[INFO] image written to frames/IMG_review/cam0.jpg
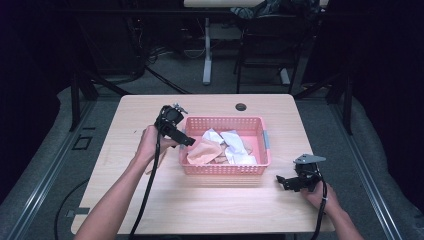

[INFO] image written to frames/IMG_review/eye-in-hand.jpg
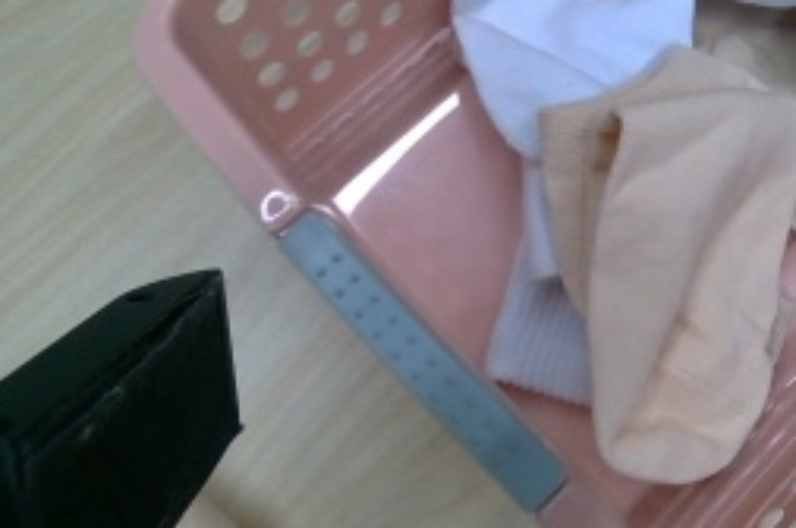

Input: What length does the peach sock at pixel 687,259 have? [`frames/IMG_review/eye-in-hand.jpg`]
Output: Roughly 12.9 centimeters
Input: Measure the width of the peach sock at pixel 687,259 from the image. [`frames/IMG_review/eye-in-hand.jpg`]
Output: Roughly 6.8 centimeters
